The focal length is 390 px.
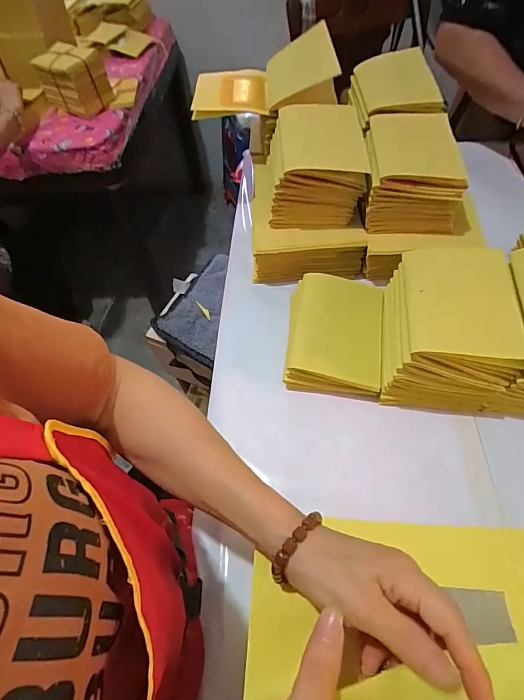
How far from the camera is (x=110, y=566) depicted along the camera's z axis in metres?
0.196

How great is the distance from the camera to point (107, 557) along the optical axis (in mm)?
192

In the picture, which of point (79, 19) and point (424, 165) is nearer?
point (424, 165)

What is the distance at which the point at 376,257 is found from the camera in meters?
0.575

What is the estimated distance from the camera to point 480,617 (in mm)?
273

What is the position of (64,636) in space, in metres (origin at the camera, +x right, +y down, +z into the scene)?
(-0.080, 0.116, 0.158)

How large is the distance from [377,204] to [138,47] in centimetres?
148.6

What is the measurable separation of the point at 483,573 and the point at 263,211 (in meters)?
0.523

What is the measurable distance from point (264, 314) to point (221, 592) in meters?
0.415

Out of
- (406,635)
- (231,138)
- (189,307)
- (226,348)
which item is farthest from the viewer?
(231,138)

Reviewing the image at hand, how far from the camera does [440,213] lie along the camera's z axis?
0.542 m

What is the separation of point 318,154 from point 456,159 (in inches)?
8.71

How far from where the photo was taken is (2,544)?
15.2 centimetres

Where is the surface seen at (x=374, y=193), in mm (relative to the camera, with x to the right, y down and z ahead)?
(152, -212, 529)

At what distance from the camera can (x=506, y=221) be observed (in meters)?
0.728

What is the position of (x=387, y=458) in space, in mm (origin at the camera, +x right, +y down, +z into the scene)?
(259, 223, 807)

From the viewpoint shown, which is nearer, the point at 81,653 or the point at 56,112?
the point at 81,653

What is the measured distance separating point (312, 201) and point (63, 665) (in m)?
0.540

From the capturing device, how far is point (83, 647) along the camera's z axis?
0.540 ft

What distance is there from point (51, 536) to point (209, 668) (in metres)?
0.283

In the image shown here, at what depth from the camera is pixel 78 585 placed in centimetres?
16.8

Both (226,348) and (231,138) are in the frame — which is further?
(231,138)

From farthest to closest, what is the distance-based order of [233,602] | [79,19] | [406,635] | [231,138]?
[231,138], [79,19], [233,602], [406,635]
